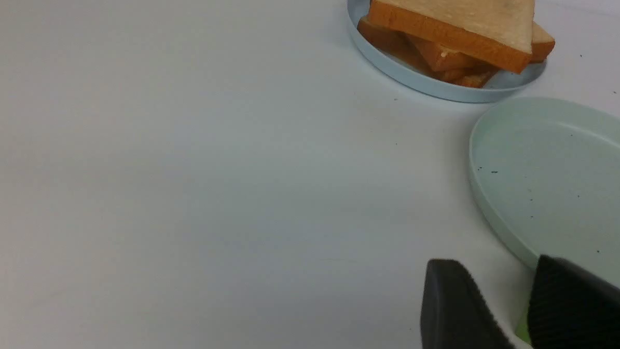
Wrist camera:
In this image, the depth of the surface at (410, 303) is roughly 9.5 inches.
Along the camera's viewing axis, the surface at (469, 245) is 10.9 inches out.
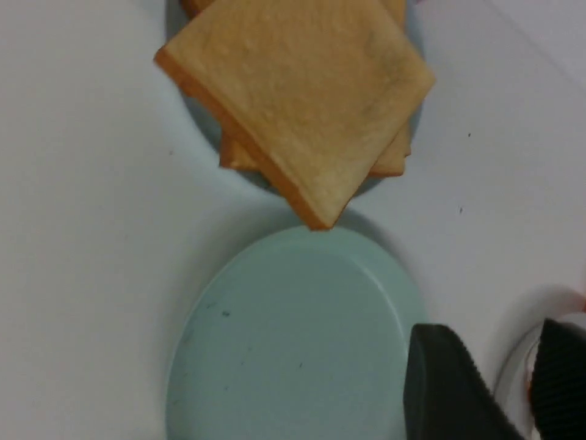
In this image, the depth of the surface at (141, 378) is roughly 11.3 inches.
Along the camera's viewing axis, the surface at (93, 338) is 10.9 inches out.
